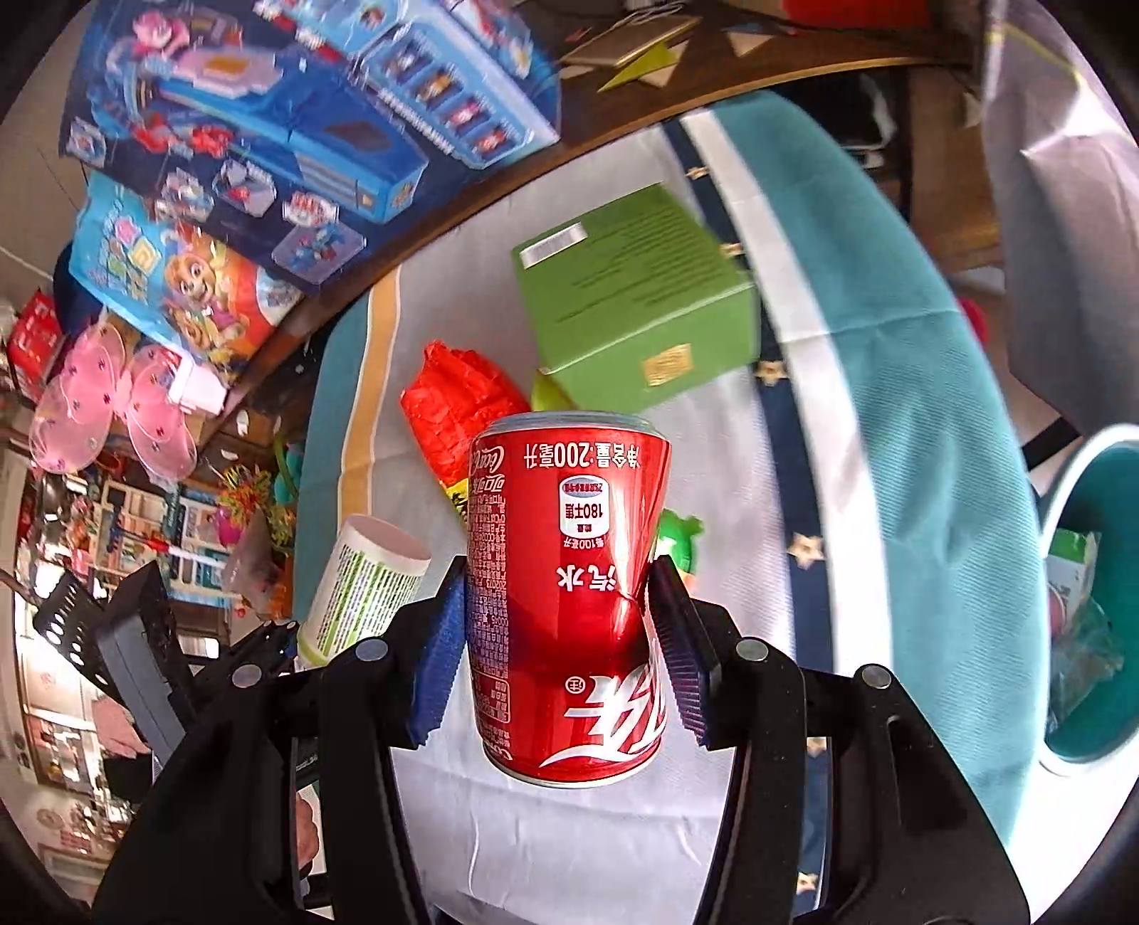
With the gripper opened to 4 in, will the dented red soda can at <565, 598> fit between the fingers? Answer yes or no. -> Yes
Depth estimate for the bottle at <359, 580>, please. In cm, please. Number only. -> 18.5
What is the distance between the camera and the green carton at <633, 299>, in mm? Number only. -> 179
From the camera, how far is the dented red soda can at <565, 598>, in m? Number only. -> 0.094
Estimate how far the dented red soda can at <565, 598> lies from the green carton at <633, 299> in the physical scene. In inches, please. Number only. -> 5.3
